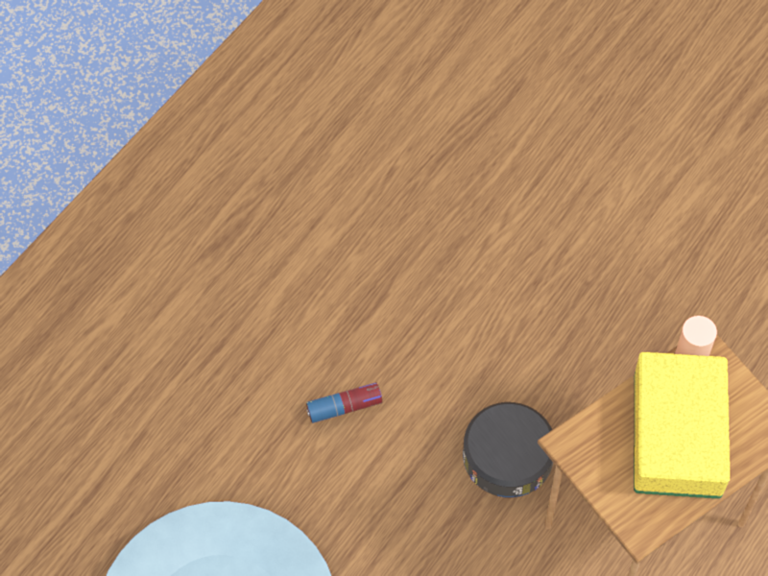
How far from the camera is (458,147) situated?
1.767 metres

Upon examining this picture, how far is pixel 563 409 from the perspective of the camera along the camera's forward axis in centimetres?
162.5

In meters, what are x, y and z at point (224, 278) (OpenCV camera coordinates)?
(-0.159, -0.009, 1.697)

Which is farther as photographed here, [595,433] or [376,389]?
[376,389]

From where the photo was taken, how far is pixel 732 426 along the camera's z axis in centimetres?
139.6

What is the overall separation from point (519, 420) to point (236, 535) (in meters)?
0.281

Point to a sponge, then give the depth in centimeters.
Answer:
(681,425), 135.5 centimeters

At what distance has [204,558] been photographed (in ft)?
5.104

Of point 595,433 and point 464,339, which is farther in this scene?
point 464,339

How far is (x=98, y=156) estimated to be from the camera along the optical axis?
2.734 metres

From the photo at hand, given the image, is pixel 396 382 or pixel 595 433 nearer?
pixel 595 433

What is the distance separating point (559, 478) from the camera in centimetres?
145.9

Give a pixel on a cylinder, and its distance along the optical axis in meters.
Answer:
[697, 337], 1.384 meters

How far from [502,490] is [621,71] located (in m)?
0.502

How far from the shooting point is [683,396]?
136.7 cm

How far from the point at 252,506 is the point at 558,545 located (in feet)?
0.924

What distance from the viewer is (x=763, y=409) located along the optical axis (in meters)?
1.403

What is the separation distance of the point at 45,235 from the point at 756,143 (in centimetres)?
73.3

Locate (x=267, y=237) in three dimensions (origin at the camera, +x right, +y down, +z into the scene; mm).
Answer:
(-117, -51, 1719)
